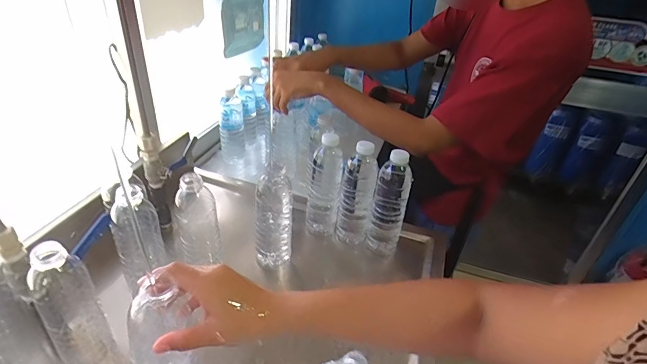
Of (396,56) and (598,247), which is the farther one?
(598,247)

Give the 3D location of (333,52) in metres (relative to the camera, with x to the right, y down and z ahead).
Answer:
(0.025, -0.308, 0.904)

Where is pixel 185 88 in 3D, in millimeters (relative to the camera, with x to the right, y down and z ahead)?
(-340, -231, 937)

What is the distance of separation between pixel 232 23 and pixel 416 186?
655 millimetres

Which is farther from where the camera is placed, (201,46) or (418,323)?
(201,46)

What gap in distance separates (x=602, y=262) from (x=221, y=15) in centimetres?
185.4

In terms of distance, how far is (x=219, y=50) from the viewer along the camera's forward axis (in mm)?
1008

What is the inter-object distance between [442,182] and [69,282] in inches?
31.09

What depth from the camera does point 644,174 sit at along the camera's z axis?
57.00 inches

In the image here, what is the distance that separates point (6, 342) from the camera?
48.4 centimetres

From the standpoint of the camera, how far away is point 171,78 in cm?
91.1

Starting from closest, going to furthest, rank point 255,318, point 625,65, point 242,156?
point 255,318 → point 242,156 → point 625,65

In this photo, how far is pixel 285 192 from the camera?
593 mm

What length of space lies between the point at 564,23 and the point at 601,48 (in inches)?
34.83

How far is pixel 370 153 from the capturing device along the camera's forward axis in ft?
2.143

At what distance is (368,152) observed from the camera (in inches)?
25.70

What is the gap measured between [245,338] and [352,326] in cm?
10.9

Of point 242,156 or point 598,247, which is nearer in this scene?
point 242,156

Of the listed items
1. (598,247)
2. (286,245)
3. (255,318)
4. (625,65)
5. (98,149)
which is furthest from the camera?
(598,247)

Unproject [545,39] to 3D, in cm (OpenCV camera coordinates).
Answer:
(38.8, -24.9, 66.6)

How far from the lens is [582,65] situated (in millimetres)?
753

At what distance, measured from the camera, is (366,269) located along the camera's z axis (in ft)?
2.367

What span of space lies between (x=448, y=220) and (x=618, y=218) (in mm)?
1037
